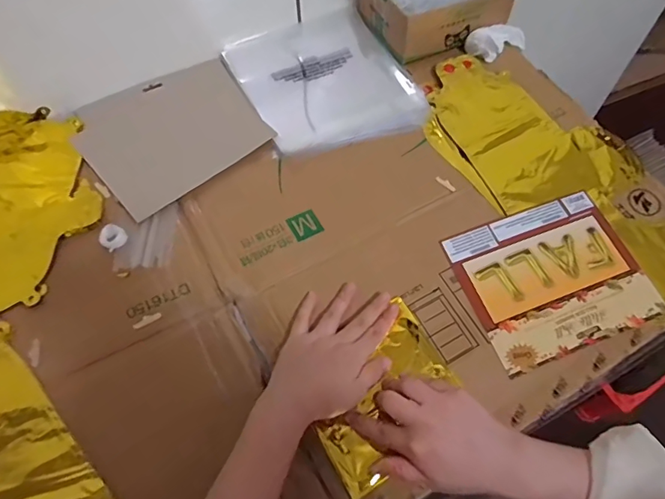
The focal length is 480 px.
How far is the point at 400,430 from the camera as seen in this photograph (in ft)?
1.339

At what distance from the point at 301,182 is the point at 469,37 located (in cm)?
34.4

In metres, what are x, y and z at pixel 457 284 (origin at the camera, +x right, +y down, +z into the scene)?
(0.136, 0.038, 0.512)

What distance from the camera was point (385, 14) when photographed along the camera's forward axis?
0.654 metres

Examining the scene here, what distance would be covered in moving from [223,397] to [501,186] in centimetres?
39.2

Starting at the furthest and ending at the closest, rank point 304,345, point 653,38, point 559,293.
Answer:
point 653,38
point 559,293
point 304,345

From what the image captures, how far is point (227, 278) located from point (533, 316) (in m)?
0.326

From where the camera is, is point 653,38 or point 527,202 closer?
point 527,202

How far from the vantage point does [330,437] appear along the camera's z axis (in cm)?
43.9

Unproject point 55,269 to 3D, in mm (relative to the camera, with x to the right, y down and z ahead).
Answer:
(-292, 21, 525)

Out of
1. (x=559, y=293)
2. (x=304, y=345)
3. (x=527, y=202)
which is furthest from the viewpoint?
(x=527, y=202)

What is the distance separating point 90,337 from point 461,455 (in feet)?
1.208

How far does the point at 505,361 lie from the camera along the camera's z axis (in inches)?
18.64

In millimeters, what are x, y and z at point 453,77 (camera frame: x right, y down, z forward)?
(169, -238, 655)

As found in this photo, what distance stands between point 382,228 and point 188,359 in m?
0.249

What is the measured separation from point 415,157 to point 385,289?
0.597ft

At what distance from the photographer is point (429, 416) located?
399 millimetres

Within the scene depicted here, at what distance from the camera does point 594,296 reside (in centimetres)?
49.8

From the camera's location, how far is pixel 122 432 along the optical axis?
439 mm

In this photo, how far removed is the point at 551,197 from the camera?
1.845 ft

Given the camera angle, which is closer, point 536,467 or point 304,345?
point 536,467

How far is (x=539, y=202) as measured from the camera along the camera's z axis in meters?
0.557

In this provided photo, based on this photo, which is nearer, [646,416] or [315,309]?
[315,309]
